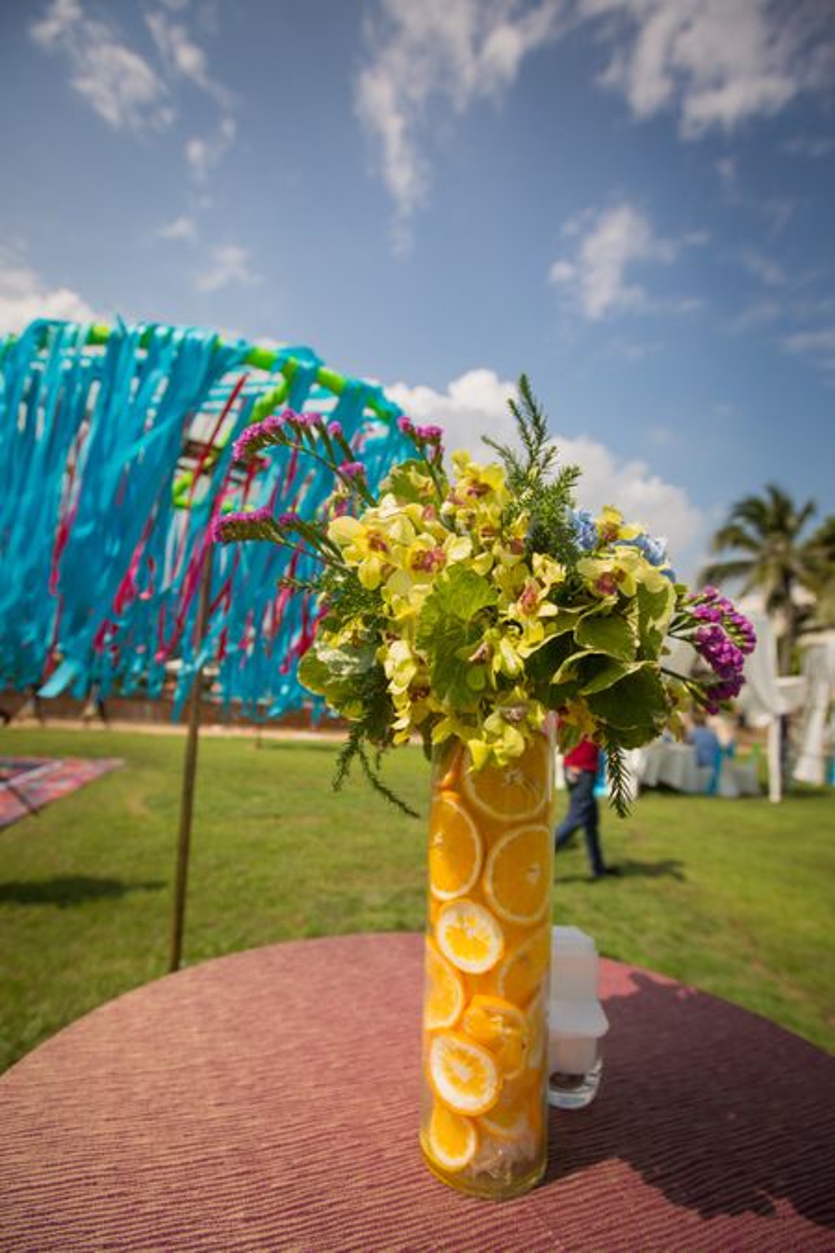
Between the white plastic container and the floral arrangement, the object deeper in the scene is the white plastic container.
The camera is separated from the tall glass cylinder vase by 64.1 cm.
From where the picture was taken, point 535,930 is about 65.4 cm away.
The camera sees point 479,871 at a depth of 65.0 cm.
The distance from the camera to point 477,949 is 64.5 cm.
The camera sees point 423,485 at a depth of 69.8 cm.
